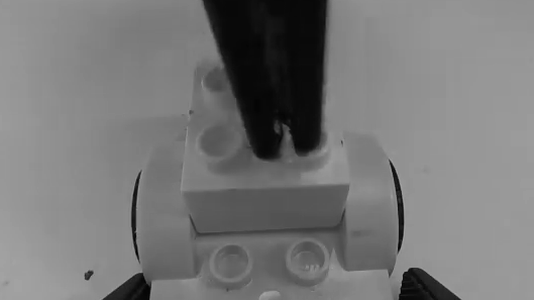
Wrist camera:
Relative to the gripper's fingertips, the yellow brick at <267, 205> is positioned zero centimetres to the left, three centimetres up and one centimetre back.
